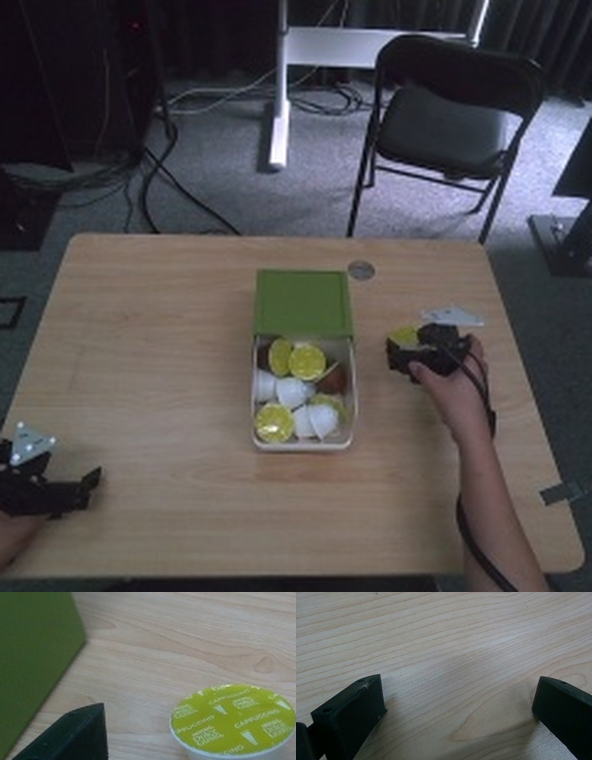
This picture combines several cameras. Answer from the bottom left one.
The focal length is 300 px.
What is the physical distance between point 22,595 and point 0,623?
1.8 cm

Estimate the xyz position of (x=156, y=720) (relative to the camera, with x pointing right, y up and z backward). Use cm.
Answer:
(0.5, -2.5, -16.7)

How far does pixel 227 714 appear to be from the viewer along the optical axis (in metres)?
0.127

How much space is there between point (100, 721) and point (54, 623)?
9.9cm

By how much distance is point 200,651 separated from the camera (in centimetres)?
19.8

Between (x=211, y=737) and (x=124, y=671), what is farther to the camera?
(x=124, y=671)

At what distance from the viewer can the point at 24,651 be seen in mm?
158

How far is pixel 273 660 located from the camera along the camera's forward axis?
0.613ft

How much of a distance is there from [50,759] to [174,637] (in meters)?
0.153

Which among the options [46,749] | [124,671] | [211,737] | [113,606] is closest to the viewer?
[46,749]

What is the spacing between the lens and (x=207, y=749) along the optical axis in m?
0.112

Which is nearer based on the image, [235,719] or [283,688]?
[235,719]

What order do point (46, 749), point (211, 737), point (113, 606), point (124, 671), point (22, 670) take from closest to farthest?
point (46, 749)
point (211, 737)
point (22, 670)
point (124, 671)
point (113, 606)

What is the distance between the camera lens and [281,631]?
0.665ft

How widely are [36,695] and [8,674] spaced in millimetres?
24

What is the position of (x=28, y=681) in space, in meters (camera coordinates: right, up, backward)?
(-0.060, -0.003, -0.165)

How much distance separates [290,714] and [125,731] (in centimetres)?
8.6

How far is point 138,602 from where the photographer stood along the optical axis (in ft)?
0.773

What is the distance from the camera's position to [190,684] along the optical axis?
0.594ft

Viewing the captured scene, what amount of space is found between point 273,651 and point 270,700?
7.4 cm

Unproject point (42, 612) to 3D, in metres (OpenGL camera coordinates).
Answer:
(-0.052, 0.031, -0.164)

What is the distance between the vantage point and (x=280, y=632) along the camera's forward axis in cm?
20.2
